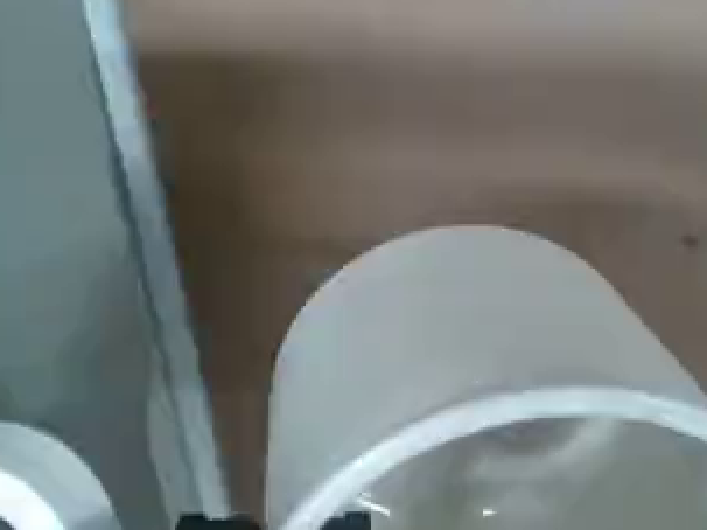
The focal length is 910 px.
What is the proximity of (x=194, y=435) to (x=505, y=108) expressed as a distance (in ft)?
0.67

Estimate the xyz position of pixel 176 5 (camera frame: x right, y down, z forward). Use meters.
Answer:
(-0.072, -0.105, 0.365)

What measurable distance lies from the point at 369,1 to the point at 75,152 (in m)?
0.13

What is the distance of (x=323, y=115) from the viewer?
1.205 ft

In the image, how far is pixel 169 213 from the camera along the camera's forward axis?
0.40 m

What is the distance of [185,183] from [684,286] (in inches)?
8.27

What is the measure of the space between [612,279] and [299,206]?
0.430 ft

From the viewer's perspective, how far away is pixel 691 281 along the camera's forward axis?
0.36 m

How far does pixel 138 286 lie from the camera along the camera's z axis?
1.249ft

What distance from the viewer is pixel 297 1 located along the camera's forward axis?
35.4cm

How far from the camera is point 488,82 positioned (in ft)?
1.14

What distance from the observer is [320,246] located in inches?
15.19

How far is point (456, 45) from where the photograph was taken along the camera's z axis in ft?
1.14

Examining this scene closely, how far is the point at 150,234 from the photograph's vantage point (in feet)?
1.27

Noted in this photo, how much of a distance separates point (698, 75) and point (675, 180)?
4.0 centimetres

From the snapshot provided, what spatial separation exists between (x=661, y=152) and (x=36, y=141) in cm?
22.8

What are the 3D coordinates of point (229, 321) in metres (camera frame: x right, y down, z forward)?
(-0.056, 0.025, 0.407)

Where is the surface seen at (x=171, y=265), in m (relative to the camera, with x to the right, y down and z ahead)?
(-0.081, 0.000, 0.398)
